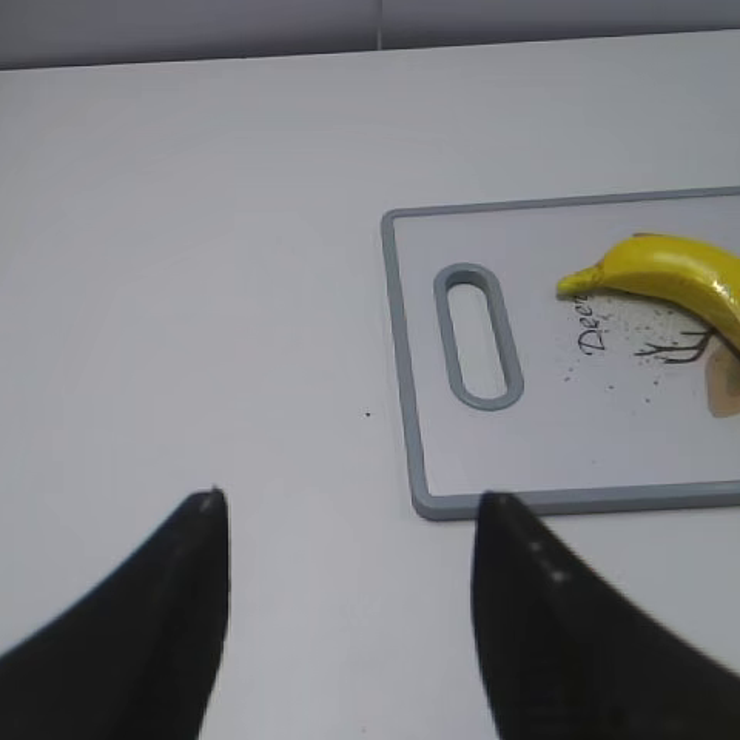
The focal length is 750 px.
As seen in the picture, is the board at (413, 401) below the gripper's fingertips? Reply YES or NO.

NO

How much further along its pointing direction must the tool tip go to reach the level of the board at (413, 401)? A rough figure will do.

0.27 meters

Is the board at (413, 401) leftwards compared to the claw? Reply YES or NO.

NO

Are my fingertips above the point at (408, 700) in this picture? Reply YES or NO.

YES

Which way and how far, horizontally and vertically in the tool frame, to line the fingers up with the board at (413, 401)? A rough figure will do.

right: 0.04 meters, down: 0.10 meters

